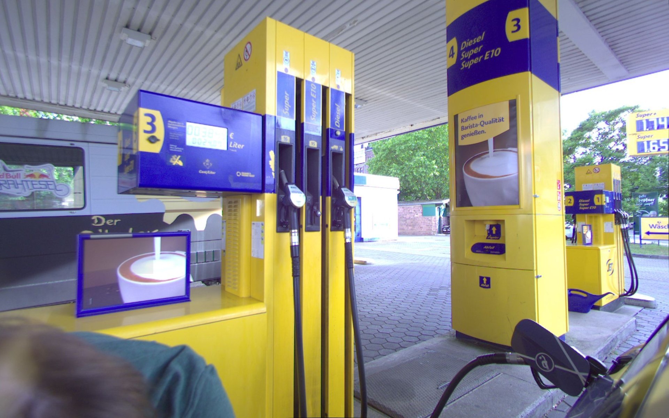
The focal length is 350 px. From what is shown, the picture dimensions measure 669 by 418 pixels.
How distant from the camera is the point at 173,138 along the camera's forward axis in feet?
4.47

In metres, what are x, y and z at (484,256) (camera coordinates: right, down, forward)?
(6.65, 2.12, 14.91)

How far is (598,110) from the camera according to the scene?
22949 mm

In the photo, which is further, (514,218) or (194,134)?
(514,218)

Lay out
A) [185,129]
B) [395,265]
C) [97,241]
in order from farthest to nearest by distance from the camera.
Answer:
[395,265], [97,241], [185,129]

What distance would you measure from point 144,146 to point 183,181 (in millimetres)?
185

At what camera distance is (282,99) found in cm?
172

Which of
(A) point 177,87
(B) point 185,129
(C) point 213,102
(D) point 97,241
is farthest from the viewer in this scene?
(D) point 97,241

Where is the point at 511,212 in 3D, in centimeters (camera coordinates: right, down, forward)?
(176, 7, 336)

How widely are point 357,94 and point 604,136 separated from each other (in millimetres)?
29969

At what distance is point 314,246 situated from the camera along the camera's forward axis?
414 inches

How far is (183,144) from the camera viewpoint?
3.98 ft

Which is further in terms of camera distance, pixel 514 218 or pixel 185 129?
pixel 514 218

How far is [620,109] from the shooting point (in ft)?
72.0

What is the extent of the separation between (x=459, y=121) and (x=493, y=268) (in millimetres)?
8571

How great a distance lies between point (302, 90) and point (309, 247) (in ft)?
30.7

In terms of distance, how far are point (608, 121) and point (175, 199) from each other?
27.8 meters

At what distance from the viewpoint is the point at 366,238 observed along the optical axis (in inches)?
927

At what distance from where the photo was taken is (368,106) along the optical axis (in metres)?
1.85

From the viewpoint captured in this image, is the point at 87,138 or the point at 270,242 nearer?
the point at 87,138

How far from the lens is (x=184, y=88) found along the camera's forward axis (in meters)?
1.26

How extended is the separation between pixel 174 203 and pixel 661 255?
19.5m

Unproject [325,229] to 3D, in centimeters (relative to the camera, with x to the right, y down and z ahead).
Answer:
(-13, 75, 1095)
